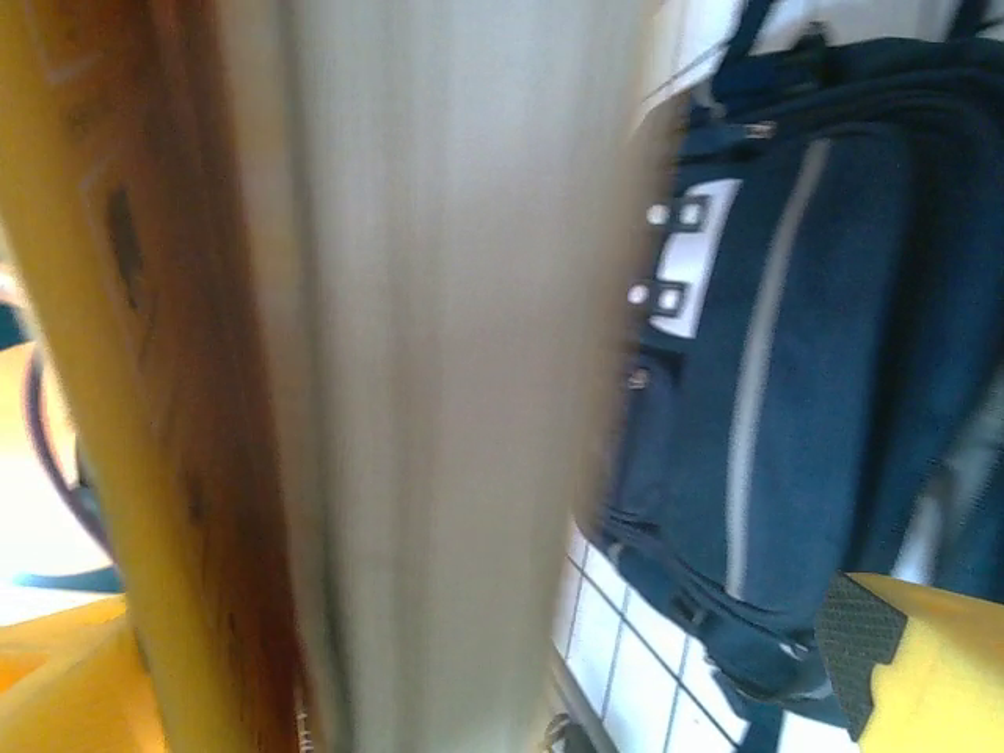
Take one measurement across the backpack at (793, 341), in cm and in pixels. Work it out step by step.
Actual size: about 36.5 cm
Edge pixels: (793, 47), (793, 711)
Size in the image = 711 - 47 = 664 px
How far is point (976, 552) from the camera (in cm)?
20.5
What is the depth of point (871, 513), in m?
0.247
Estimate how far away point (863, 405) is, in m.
0.244
